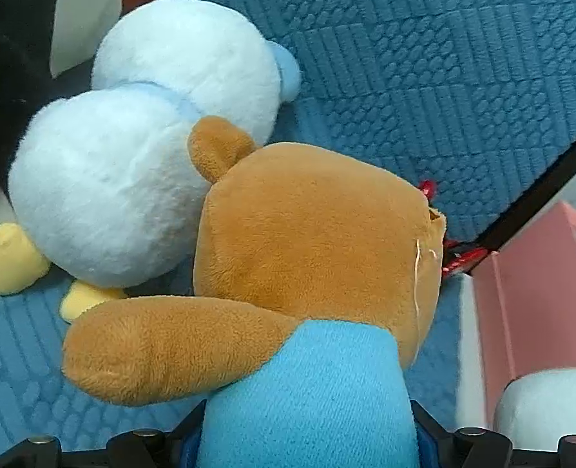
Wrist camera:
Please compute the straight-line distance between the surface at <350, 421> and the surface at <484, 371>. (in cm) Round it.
26 centimeters
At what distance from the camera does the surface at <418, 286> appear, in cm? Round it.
The surface at <418, 286> sits about 14 centimeters away.
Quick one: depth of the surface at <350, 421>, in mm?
108 millimeters, roughly.
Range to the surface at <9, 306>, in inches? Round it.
Around 10 inches.
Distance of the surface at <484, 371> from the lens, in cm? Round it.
Depth: 33 centimeters.
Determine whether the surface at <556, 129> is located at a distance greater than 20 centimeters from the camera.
Yes
